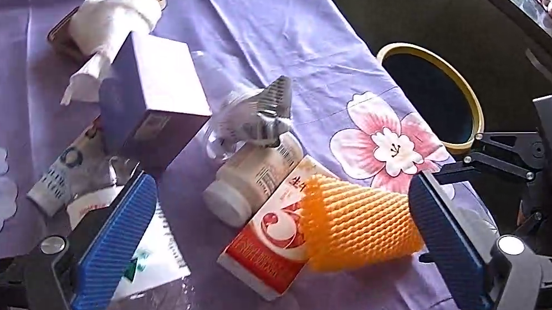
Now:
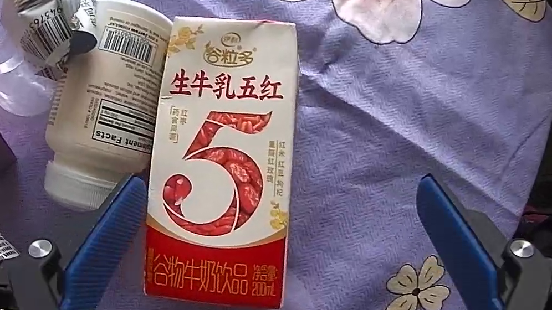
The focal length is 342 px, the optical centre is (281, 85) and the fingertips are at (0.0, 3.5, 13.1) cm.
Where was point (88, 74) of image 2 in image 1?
[267, 156]
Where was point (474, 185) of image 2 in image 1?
[409, 308]
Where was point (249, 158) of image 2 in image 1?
[308, 224]
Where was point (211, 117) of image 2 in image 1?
[300, 202]
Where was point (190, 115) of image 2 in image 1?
[292, 196]
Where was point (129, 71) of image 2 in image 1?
[282, 166]
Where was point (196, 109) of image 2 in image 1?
[296, 195]
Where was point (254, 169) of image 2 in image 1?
[305, 231]
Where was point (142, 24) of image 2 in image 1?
[294, 150]
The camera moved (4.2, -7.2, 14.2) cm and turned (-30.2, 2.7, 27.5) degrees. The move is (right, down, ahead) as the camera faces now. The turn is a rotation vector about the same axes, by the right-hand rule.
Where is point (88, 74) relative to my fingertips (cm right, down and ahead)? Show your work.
Match in image 1: (267, 156)
Lens distortion: too large to triangulate
Estimated depth ≈ 11.2 cm
Right of the camera ≈ -7.1 cm
Down from the camera ≈ -0.4 cm
From the fingertips = (right, down, depth) - fingertips = (-7.1, -0.4, 11.2) - (0.0, 3.5, 13.1) = (-7.1, -3.9, -1.9) cm
Between the fingers? no
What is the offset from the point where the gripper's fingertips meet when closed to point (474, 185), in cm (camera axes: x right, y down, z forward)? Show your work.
Match in image 1: (409, 308)
Lens distortion: too large to triangulate
Estimated depth ≈ 16.1 cm
Right of the camera ≈ 10.7 cm
Down from the camera ≈ 5.5 cm
From the fingertips = (right, down, depth) - fingertips = (10.7, 5.5, 16.1) - (0.0, 3.5, 13.1) = (10.7, 2.0, 3.0) cm
Between the fingers? no
